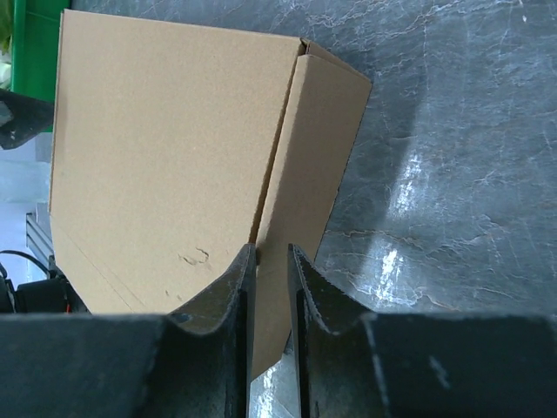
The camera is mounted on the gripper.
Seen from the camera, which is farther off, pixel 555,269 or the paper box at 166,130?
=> the paper box at 166,130
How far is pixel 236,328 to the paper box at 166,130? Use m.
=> 0.141 m
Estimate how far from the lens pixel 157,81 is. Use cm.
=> 18.7 cm
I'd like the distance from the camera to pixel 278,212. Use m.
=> 0.148 m
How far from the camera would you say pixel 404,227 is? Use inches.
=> 6.6 in
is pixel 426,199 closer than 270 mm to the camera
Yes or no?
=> yes
